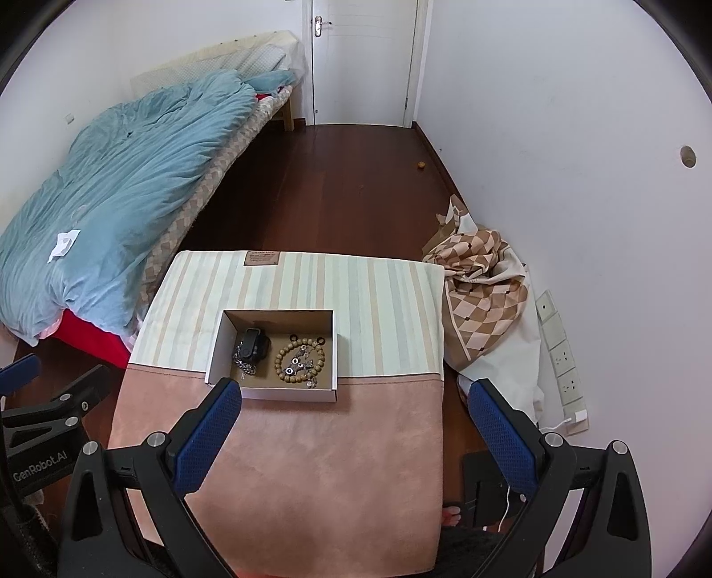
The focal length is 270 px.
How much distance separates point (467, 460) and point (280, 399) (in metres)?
0.653

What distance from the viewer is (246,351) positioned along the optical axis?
370 mm

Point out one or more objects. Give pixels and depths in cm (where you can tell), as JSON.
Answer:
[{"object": "wooden bead bracelet", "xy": [281, 360]}, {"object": "white door", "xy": [365, 58]}, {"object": "cloth-covered table", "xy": [312, 467], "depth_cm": 33.3}, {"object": "silver chain", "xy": [245, 367]}, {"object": "shallow cardboard box", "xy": [218, 345], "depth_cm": 36.8}, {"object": "blue duvet", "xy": [111, 178]}]

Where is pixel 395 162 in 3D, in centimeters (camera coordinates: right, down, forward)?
(28.0, -94.9, 167.1)

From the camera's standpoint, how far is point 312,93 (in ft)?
5.850

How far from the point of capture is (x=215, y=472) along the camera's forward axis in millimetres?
312

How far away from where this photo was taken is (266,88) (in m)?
1.285

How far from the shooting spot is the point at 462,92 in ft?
3.528

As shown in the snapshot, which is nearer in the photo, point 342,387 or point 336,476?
point 336,476

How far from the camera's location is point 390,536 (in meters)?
0.275

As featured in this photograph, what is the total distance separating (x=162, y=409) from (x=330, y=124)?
2.453 m

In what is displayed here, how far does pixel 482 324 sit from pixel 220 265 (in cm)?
71.7

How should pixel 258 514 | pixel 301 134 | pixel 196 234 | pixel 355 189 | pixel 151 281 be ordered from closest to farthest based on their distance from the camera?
1. pixel 258 514
2. pixel 151 281
3. pixel 196 234
4. pixel 355 189
5. pixel 301 134

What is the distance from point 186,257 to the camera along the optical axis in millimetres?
543

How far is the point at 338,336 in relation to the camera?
0.451 m

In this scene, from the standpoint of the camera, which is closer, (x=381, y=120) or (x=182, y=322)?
(x=182, y=322)

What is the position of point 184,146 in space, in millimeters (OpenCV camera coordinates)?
(-536, -491, 641)

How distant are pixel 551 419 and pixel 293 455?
0.748 metres
